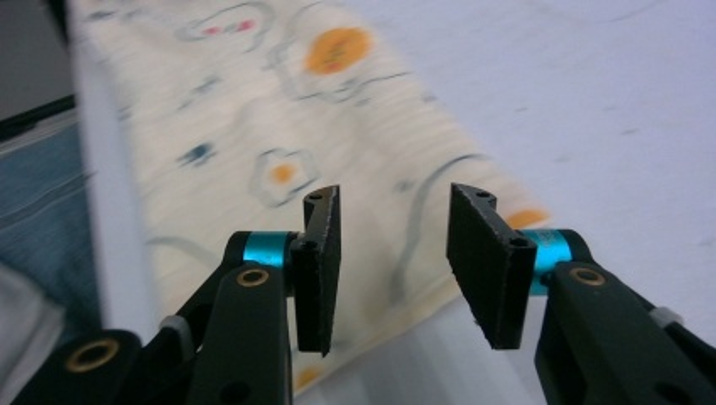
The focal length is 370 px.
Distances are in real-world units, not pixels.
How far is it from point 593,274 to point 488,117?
115 millimetres

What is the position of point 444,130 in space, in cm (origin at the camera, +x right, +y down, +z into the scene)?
(4.0, -3.2, 16.7)

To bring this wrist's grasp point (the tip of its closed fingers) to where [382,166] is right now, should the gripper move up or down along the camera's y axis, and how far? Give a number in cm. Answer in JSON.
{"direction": "up", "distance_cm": 2.2}

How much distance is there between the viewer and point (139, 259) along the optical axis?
154 mm

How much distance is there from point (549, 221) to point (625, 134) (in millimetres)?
57

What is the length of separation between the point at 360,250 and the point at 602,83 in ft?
0.451

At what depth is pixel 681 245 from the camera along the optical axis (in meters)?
0.124

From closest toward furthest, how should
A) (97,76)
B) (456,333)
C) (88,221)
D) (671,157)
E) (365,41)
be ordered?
(456,333) < (671,157) < (365,41) < (97,76) < (88,221)

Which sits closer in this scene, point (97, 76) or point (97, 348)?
point (97, 348)

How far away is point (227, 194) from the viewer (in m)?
0.165

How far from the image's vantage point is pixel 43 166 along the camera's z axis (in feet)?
1.007

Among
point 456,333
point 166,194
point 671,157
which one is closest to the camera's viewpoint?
point 456,333

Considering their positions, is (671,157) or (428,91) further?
(428,91)

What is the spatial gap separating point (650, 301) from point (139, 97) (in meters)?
0.261

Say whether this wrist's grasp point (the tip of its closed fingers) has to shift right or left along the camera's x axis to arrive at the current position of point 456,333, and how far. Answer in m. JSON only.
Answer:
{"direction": "right", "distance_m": 0.024}

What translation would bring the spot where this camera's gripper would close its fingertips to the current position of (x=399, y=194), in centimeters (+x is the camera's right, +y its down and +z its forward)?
(0.8, -1.0, 3.9)

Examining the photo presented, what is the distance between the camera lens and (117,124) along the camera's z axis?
205 mm

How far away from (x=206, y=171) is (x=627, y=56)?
0.690 feet

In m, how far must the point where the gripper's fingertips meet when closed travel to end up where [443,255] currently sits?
0.034

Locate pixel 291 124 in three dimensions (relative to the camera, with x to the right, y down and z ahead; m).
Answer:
(-0.033, -0.039, 0.184)

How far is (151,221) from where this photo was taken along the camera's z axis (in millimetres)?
164

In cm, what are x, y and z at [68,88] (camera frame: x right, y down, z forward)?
(-97.4, -38.3, 122.7)

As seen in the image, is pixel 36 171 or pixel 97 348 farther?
pixel 36 171

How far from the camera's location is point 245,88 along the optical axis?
0.205 m

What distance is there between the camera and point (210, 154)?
18.1 cm

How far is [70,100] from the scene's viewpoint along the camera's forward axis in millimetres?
1206

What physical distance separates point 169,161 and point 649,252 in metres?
0.206
